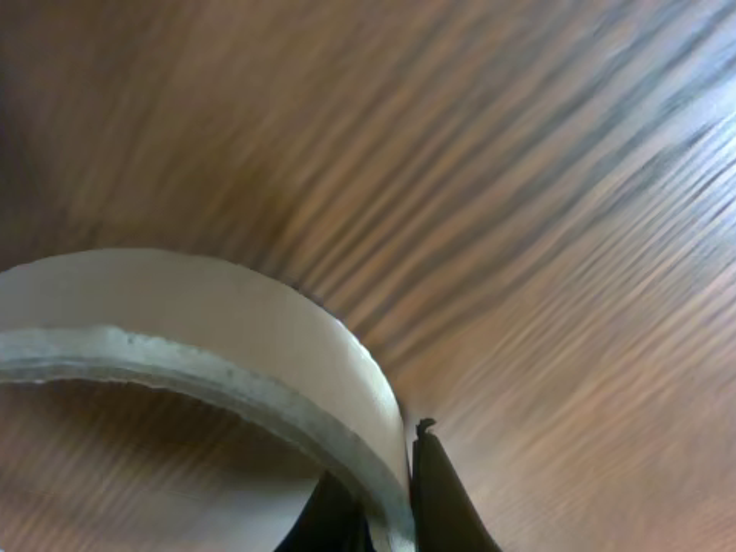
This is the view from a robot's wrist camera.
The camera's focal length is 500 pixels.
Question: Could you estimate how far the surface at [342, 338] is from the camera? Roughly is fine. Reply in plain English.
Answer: Close to 9 centimeters.

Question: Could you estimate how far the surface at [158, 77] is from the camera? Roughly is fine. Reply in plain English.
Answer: Close to 8 centimeters.

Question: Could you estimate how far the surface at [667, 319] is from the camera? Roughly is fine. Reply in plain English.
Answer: Close to 9 centimeters.

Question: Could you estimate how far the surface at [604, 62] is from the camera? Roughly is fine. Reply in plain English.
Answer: Close to 7 centimeters.

